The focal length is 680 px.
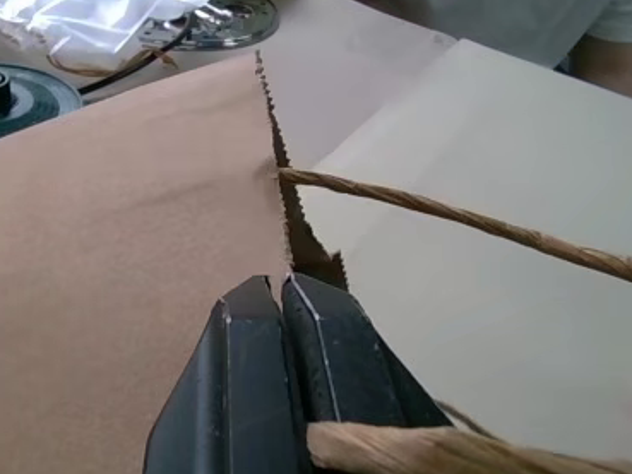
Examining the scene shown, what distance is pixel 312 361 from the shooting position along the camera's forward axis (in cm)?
7.1

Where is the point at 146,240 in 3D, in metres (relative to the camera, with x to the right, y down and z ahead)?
(-0.034, 0.001, 0.134)

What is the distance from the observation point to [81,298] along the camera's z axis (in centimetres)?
12.7

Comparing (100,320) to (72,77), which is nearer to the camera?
(100,320)

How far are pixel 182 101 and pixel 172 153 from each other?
23mm

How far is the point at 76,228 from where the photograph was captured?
0.473 feet

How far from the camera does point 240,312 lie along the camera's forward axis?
0.078 meters

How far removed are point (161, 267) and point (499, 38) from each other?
91.5cm

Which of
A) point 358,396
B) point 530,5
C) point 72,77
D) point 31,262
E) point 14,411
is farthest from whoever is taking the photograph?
point 530,5

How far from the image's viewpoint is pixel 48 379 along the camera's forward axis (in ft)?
0.381

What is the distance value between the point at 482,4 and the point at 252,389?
0.945 m

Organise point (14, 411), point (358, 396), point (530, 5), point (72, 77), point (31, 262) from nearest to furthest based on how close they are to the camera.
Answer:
point (358, 396)
point (14, 411)
point (31, 262)
point (72, 77)
point (530, 5)

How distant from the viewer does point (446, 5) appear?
0.930 m

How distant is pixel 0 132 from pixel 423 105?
337mm

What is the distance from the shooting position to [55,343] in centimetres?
12.1

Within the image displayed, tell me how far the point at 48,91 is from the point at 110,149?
1.017ft

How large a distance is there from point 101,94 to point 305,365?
0.448m

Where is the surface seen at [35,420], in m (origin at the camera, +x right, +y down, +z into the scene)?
(-0.049, 0.032, 0.111)

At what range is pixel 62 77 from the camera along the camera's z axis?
1.564 ft

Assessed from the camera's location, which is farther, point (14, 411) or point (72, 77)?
point (72, 77)

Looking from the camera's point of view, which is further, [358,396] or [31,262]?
[31,262]

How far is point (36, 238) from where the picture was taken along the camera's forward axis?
0.146 m

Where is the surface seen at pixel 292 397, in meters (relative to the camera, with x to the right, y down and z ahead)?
(-0.002, 0.016, 0.066)
